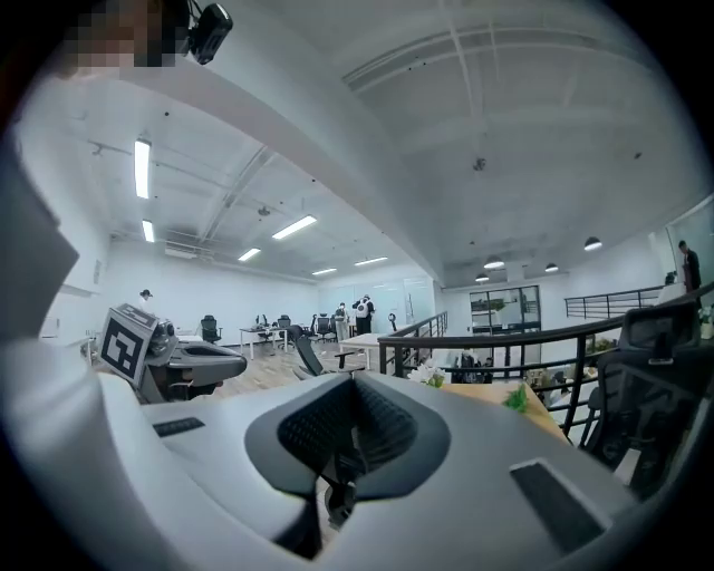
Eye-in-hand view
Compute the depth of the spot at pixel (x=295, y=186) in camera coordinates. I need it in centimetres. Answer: 268.9 cm
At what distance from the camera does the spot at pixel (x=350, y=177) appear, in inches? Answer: 42.5 in
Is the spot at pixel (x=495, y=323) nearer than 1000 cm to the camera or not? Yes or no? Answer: Yes
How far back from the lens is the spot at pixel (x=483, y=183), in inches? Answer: 93.0 in
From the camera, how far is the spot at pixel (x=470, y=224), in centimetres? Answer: 378.0 cm
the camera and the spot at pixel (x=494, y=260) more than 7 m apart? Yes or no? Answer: No
